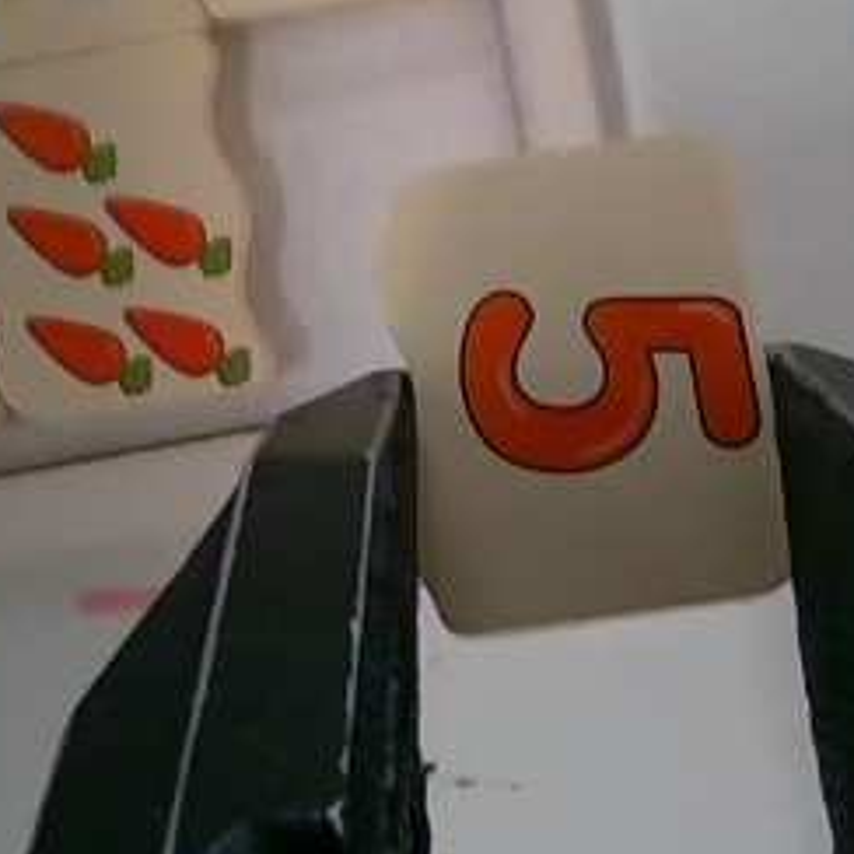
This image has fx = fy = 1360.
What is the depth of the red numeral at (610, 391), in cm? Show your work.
True size: about 1.2 cm
Opposite edges: (610, 299), (610, 463)
Size in pixels = 463 - 299 = 164 px
Distance from the camera = focal length * true size / size in pixels = 1360 * 1.2 / 164 = 10.0 cm
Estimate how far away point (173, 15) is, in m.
0.135
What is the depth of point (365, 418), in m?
0.092
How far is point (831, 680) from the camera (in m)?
0.087
